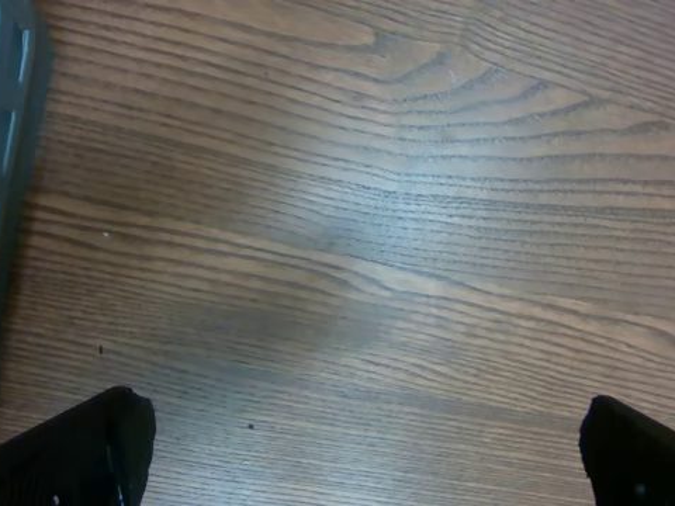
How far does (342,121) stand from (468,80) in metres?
0.076

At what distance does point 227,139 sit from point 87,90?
0.232 ft

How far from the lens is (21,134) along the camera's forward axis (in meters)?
0.206

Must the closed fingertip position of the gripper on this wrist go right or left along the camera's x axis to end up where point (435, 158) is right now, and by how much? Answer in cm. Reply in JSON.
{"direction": "right", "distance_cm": 5.1}

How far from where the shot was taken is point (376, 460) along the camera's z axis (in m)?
0.272

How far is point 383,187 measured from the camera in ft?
0.835

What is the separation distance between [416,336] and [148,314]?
149mm

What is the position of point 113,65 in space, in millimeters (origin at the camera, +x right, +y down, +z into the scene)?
(-112, -94, 233)

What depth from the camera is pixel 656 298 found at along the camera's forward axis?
28.1cm

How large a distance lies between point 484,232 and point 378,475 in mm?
160

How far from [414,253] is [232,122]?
0.122 meters

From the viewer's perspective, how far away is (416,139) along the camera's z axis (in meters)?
0.254

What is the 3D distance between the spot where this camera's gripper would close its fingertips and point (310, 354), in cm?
16.9

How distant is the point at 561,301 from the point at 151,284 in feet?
0.784

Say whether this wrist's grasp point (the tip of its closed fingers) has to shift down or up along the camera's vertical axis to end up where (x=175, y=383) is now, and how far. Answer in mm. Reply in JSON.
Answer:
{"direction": "down", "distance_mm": 37}

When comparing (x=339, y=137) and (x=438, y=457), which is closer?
(x=339, y=137)

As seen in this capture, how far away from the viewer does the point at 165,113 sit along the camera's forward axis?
9.39 inches

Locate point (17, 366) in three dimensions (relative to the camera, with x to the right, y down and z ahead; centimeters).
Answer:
(-16.6, 5.9, 24.5)

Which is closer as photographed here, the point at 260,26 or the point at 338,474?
the point at 260,26

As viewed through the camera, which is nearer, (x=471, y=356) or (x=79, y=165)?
(x=79, y=165)

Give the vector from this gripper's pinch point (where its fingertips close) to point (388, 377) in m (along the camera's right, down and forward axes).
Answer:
(0.026, 0.039, 0.172)

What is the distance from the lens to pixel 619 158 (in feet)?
0.880

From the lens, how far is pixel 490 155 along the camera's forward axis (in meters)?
0.259

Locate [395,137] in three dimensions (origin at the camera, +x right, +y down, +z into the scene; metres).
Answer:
(0.033, -0.064, 0.252)

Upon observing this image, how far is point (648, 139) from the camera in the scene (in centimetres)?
26.9
